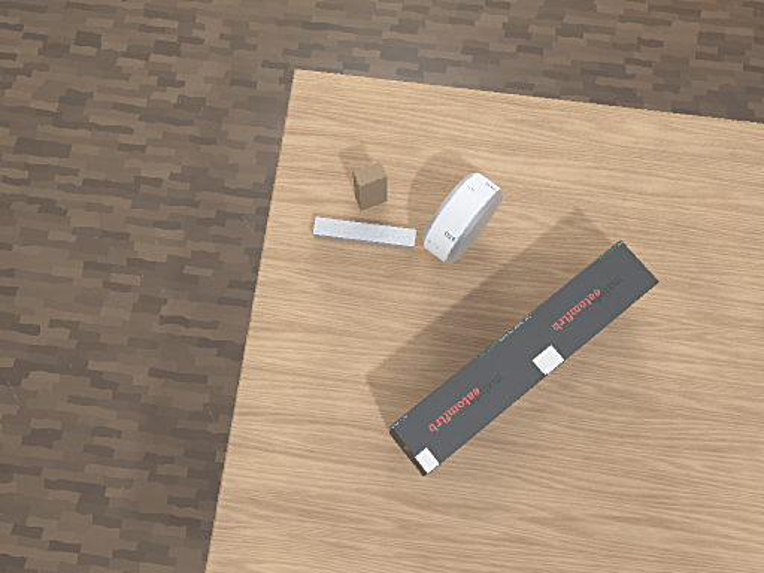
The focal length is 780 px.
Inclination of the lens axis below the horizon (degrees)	75
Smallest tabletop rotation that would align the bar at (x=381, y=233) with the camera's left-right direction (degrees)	8
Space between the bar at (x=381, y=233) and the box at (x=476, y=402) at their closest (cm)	12
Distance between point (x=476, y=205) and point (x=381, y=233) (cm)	11
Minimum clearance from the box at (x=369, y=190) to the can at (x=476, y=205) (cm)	6
